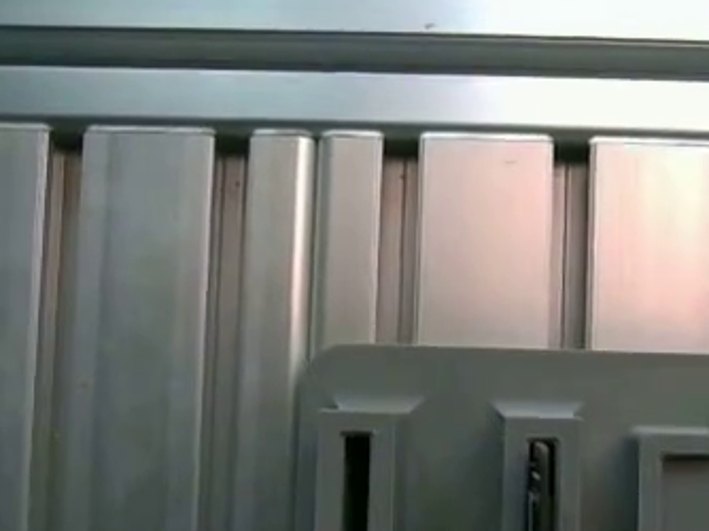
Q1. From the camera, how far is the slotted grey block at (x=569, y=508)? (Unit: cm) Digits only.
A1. 16

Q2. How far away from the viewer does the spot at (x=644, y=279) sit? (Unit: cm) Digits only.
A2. 19

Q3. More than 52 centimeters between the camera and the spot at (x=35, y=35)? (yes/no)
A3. No

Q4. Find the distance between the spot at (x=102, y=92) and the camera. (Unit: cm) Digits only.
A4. 21

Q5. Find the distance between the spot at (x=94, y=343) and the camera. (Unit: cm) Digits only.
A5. 20

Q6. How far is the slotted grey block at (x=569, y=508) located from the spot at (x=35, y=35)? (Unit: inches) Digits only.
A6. 6

